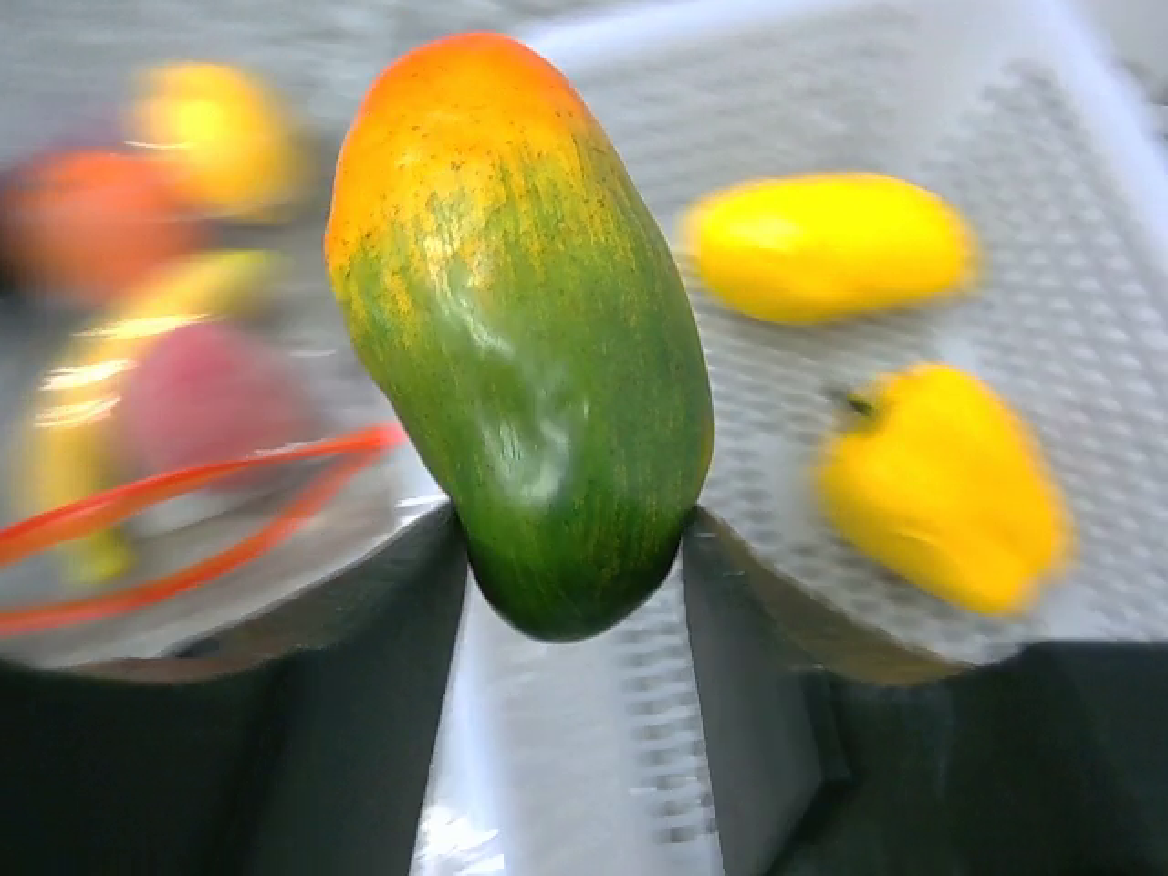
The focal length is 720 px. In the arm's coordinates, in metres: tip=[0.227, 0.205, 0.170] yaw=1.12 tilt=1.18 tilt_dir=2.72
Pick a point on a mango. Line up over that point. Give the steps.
Mango: at (530, 347)
Going straight down, the gripper lands at: (572, 523)
Error right in the picture ≈ -0.001 m
Error up in the picture ≈ 0.018 m
Picture right, in the arm's axes = (cos(yaw), sin(yaw)) = (cos(1.12), sin(1.12)) = (0.436, 0.900)
Picture up, in the arm's axes = (-sin(yaw), cos(yaw)) = (-0.900, 0.436)
Move = error right · picture right + error up · picture up = -0.001 · (0.436, 0.900) + 0.018 · (-0.900, 0.436) = (-0.017, 0.007) m
Goal = tip + move = (0.227, 0.205) + (-0.017, 0.007) = (0.210, 0.212) m
Distance to move = √((-0.017)² + 0.007²) = 0.018 m
Lined up to begin with (within 0.02 m)? 0.018 < 0.02, so yes
